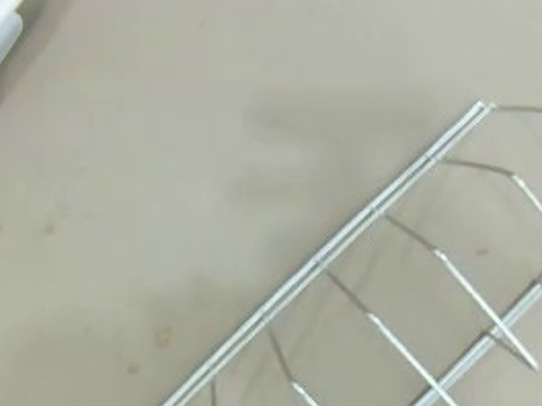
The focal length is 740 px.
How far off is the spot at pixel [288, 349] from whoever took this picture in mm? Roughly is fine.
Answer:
364 mm
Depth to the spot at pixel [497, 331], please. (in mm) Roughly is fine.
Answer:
364 mm
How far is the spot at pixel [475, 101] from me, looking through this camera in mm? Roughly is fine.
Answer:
360 mm
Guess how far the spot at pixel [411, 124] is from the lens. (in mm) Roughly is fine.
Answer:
360 mm
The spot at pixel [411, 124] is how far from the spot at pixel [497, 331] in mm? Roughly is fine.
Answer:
113 mm
